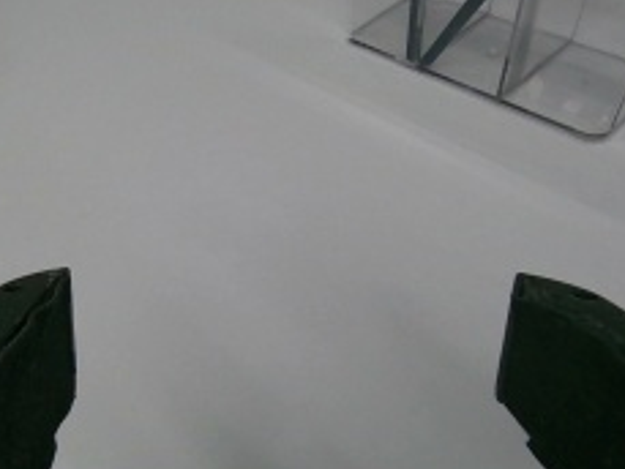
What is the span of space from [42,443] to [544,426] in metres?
0.07

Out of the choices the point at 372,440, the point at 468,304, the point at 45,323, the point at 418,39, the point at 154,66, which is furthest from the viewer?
the point at 154,66

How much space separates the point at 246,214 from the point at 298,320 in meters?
0.05

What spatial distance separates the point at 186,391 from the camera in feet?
0.56

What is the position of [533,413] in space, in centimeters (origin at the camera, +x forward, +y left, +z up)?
(9.4, -3.3, -2.7)

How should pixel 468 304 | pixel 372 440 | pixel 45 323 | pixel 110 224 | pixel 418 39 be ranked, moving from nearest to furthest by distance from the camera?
pixel 45 323, pixel 372 440, pixel 468 304, pixel 110 224, pixel 418 39

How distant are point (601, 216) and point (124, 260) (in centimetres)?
16.2

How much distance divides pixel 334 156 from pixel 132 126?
0.09 meters

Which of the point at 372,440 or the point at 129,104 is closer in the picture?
the point at 372,440

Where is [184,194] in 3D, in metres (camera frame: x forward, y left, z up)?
(0.226, 0.050, 0.015)

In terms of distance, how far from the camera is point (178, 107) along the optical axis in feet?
0.87

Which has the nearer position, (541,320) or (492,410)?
(541,320)

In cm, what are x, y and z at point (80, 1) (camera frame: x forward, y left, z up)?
(33.8, 13.7, 13.8)

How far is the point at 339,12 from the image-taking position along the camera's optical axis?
1.013ft

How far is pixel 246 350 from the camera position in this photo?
0.18m

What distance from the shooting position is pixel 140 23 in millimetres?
316

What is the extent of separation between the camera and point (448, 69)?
10.29 inches

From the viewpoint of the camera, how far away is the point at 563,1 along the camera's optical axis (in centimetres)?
22.1

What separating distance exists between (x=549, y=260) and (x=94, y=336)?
0.15 metres

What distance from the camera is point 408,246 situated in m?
0.20

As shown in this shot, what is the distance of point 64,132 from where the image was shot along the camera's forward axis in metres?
0.26

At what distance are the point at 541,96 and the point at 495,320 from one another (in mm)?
108

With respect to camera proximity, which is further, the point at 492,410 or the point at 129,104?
the point at 129,104
